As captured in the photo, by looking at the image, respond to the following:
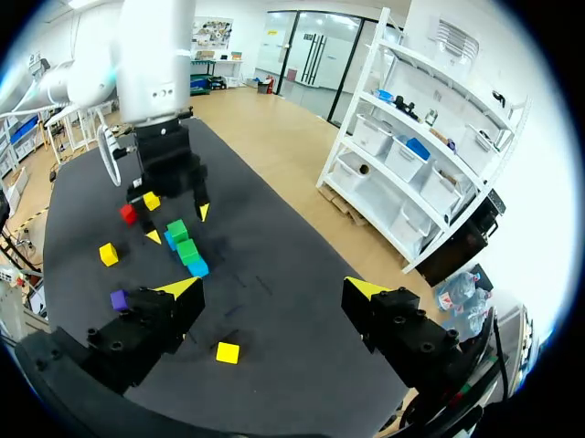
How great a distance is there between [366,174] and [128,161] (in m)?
1.408

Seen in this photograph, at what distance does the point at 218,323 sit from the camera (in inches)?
10.60

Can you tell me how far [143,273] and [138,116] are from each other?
0.279 m

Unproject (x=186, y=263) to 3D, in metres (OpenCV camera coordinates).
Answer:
(-0.155, 0.084, 0.285)

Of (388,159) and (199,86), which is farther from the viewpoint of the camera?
(199,86)

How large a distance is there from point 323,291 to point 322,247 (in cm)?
10.5

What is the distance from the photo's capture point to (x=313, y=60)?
2.599 metres

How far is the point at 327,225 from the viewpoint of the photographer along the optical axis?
144.5 cm

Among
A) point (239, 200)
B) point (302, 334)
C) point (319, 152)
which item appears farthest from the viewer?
point (319, 152)

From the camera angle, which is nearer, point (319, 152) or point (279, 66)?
point (319, 152)

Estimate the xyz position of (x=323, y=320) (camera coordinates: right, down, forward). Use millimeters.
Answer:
(79, 199, 309)

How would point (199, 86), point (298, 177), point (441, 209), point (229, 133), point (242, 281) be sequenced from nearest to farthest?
point (242, 281) < point (441, 209) < point (298, 177) < point (229, 133) < point (199, 86)

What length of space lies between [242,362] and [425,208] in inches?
51.51

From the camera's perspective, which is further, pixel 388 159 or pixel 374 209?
pixel 374 209

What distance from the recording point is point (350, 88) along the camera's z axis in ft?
8.202

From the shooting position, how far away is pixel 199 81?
8.142 feet

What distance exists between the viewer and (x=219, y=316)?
0.279 metres

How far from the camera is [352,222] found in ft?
5.028

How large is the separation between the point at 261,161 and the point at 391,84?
1.446 meters

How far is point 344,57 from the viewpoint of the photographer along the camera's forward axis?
2243 millimetres

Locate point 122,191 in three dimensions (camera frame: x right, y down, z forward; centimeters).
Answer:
(-42.0, -5.7, 38.8)

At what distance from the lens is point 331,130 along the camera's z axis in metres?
2.777

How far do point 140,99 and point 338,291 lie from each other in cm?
44.5
